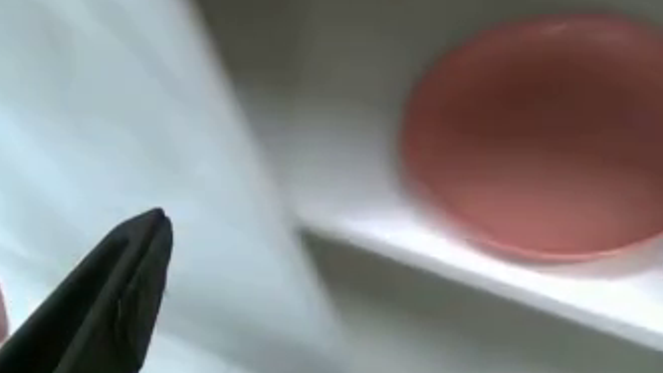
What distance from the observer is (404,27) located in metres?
0.42

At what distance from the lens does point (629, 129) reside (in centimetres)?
34.1

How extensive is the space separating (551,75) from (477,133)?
0.06m

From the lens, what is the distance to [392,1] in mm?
439

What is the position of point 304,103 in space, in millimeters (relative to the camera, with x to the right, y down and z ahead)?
(-15, -49, 403)

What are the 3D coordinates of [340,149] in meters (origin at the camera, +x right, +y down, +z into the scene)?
(0.006, -0.020, 0.374)

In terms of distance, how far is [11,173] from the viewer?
0.41m

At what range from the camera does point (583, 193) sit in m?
0.33

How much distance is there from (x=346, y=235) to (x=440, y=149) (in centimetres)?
7.2

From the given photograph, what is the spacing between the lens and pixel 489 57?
1.279 ft

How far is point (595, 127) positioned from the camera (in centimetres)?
34.7

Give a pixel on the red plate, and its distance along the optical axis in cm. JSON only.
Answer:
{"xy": [573, 131], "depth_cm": 34.9}

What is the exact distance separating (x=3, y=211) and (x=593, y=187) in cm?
40.3

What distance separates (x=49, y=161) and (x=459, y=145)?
0.22 metres

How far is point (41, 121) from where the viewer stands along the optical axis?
1.073ft
